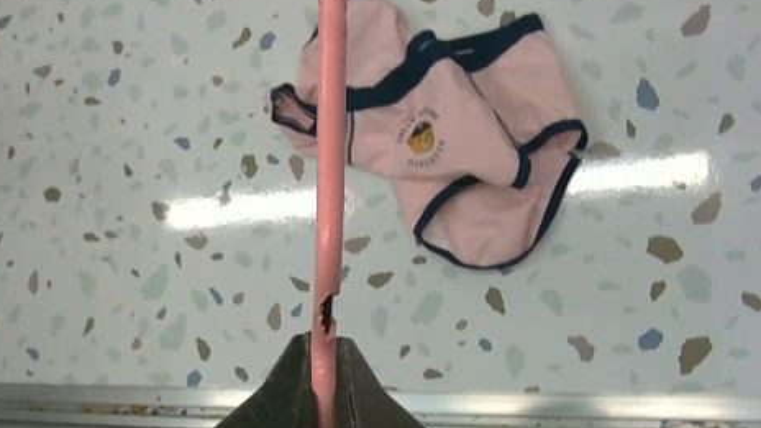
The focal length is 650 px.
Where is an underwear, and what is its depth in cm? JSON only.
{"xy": [466, 120], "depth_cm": 40.7}
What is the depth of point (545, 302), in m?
0.428
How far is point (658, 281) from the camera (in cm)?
40.5
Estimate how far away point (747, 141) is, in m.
0.392
